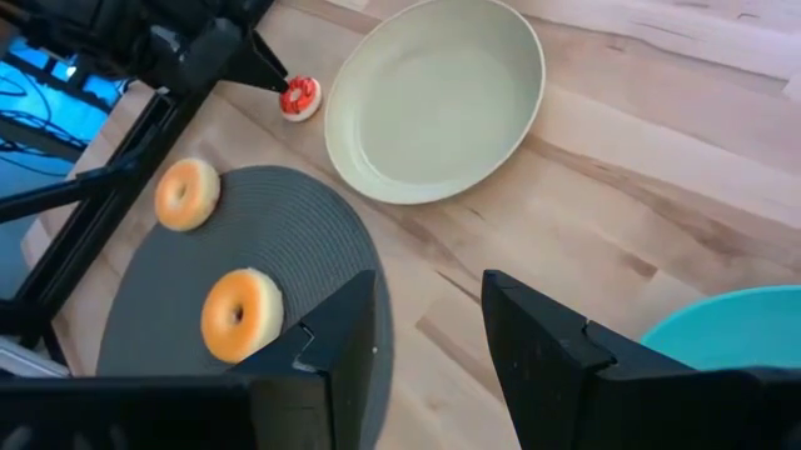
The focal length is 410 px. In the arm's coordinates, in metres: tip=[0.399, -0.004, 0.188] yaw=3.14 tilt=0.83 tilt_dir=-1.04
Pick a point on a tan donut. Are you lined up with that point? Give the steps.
Tan donut: pixel (243, 308)
Spot straight below the gripper: (554, 332)
Offset right in the image ≈ -0.251 m
Offset up in the image ≈ 0.025 m
Image right, in the arm's axes = (cos(yaw), sin(yaw)) = (cos(3.14), sin(3.14)) = (-1.000, 0.002)
Image up, in the arm's axes = (-sin(yaw), cos(yaw)) = (-0.002, -1.000)
Move = offset right * image right + offset up * image up = -0.251 * (-1.000, 0.002) + 0.025 * (-0.002, -1.000) = (0.251, -0.026) m
New position = tip + move = (0.399, -0.004) + (0.251, -0.026) = (0.650, -0.030) m
Distance to move = sqrt(0.251^2 + (-0.026)^2) = 0.252 m
Lined up (within 0.02 m)? 0.252 >= 0.02, so no
